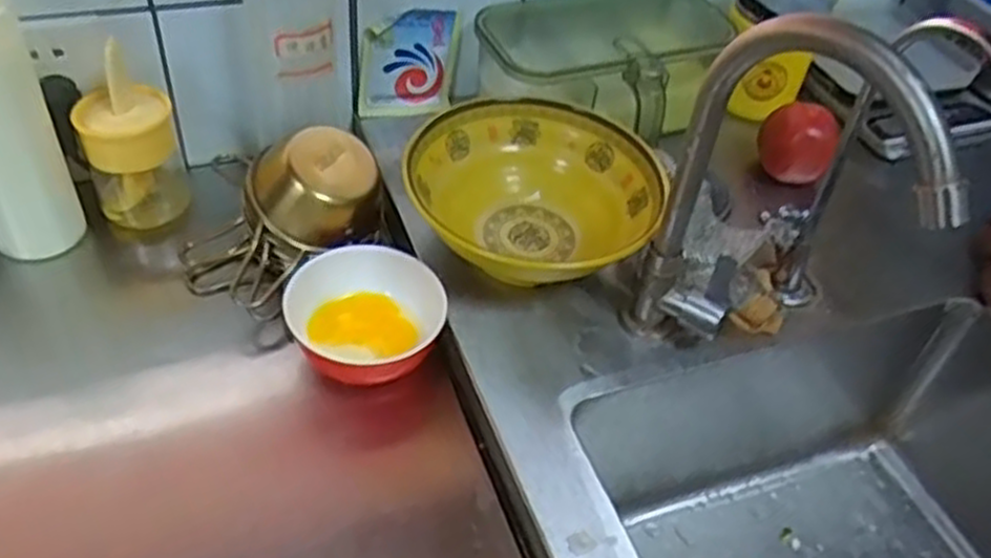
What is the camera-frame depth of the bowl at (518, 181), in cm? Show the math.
Opposite edges: (405, 191), (669, 191)
True size parallel to the image plane ≈ 19.8 cm
Size in pixels = 669 − 405 = 264 px
Focal length ≈ 840 px
Depth = focal length × true size ÷ size in pixels = 840 × 19.8 ÷ 264 = 63.0 cm
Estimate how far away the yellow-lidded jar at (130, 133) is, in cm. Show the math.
Opposite edges: (110, 37), (173, 220)
True size parallel to the image plane ≈ 14.9 cm
Size in pixels = √((173 − 110)² + (220 − 37)²) = 194 px
Depth = focal length × true size ÷ size in pixels = 840 × 14.9 ÷ 194 = 64.5 cm
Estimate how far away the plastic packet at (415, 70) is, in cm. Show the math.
Opposite edges: (411, 8), (411, 116)
True size parallel to the image plane ≈ 9.4 cm
Size in pixels = 116 − 8 = 108 px
Depth = focal length × true size ÷ size in pixels = 840 × 9.4 ÷ 108 = 73.1 cm
